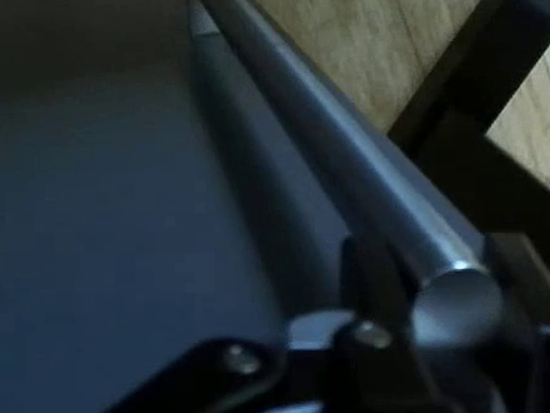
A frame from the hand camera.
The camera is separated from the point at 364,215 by 18.2 centimeters.
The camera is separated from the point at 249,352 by 12.1 centimeters.
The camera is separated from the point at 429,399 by 10.5 centimeters.
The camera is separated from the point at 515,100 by 107.4 centimeters.
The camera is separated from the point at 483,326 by 15.8 centimeters.
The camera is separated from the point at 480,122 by 93.0 centimeters.
